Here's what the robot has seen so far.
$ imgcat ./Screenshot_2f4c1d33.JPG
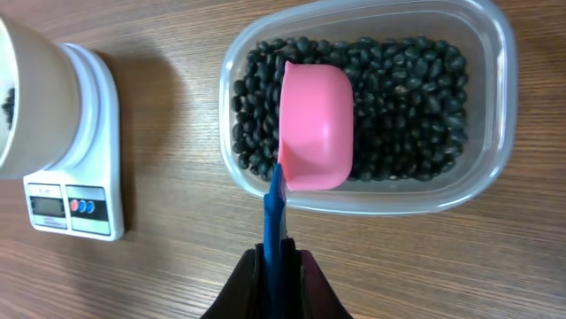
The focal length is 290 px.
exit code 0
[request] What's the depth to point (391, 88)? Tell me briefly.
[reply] Measured from the camera, point (391, 88) is 0.189 m away.
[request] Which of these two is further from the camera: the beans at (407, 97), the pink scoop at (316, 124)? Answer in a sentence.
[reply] Of the beans at (407, 97) and the pink scoop at (316, 124), the one with the larger depth is the beans.
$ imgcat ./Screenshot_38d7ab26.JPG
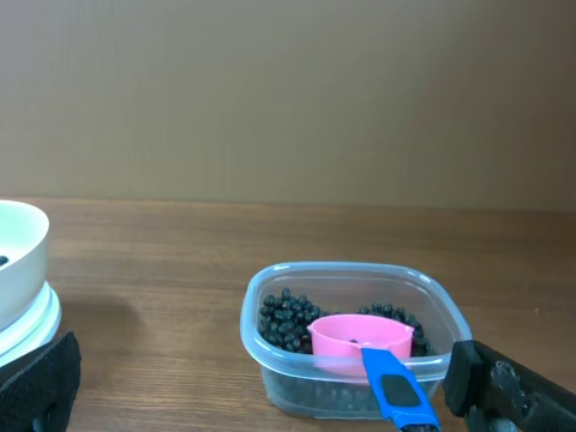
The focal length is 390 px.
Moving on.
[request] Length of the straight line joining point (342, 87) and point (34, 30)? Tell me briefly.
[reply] The estimated distance from point (34, 30) to point (342, 87) is 0.436 m.
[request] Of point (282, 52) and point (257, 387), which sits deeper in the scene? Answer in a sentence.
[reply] Comparing how far point (282, 52) and point (257, 387) are from the camera, the farther is point (282, 52).
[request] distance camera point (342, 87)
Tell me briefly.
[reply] The distance from the camera to point (342, 87) is 0.561 m.
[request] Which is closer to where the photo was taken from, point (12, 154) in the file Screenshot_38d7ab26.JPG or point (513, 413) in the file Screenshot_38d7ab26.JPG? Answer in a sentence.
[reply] Weighing point (12, 154) in the file Screenshot_38d7ab26.JPG against point (513, 413) in the file Screenshot_38d7ab26.JPG for camera distance, the nearer is point (513, 413) in the file Screenshot_38d7ab26.JPG.
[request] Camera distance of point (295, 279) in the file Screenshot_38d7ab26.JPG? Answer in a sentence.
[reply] Point (295, 279) in the file Screenshot_38d7ab26.JPG has a depth from the camera of 0.336 m.
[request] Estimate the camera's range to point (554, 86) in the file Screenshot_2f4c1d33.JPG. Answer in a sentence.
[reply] Point (554, 86) in the file Screenshot_2f4c1d33.JPG lies at roughly 0.181 m from the camera.
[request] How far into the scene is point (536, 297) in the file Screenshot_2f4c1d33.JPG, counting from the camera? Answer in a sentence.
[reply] Seen from the camera, point (536, 297) in the file Screenshot_2f4c1d33.JPG lies at a depth of 0.188 m.
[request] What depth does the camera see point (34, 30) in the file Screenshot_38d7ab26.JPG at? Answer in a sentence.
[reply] The z-distance from the camera to point (34, 30) in the file Screenshot_38d7ab26.JPG is 0.515 m.
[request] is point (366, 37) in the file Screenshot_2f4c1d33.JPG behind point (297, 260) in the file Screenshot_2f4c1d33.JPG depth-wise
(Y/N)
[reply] Y.
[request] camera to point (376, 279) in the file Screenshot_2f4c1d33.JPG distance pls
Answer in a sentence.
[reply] By my estimate, point (376, 279) in the file Screenshot_2f4c1d33.JPG is 0.225 m from the camera.
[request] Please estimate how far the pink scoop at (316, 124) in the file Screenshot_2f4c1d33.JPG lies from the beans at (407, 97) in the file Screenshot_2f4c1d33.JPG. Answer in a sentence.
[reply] In the real scene, the pink scoop at (316, 124) in the file Screenshot_2f4c1d33.JPG and the beans at (407, 97) in the file Screenshot_2f4c1d33.JPG are separated by 0.088 m, point to point.
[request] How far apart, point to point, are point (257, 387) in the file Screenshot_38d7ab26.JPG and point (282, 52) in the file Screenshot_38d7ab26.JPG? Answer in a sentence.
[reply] Going straight from point (257, 387) in the file Screenshot_38d7ab26.JPG to point (282, 52) in the file Screenshot_38d7ab26.JPG covers 0.430 m.
